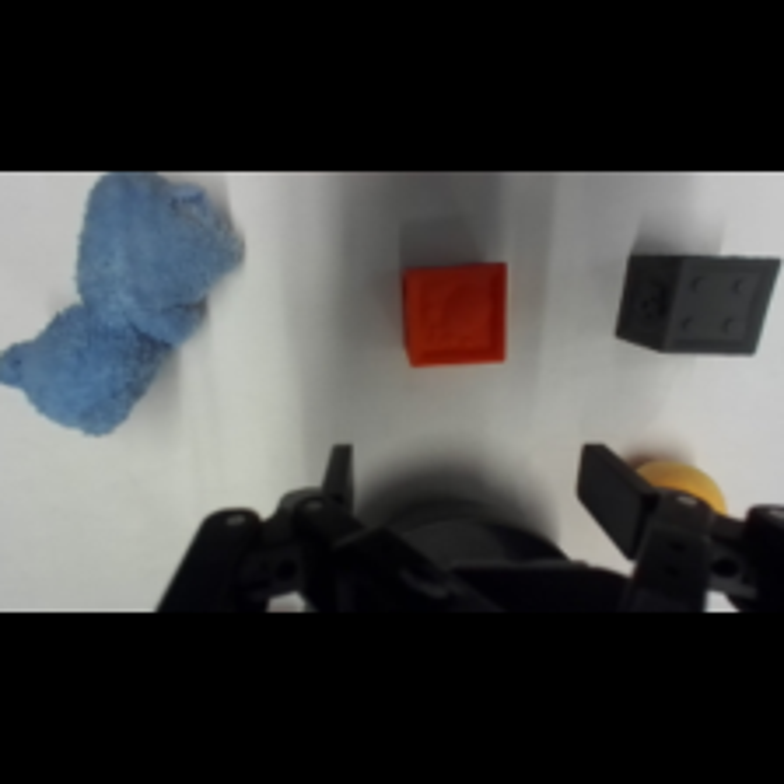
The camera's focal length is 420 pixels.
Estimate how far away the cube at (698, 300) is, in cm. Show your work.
True size ≈ 5.3 cm
Opposite edges: (698, 257), (698, 351)
Apparent size = 351 − 257 = 94 px
Distance = focal length × true size / apparent size = 420 × 5.3 / 94 = 23.7 cm
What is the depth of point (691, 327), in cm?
24.3
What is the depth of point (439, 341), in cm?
24.4
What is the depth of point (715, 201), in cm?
27.3
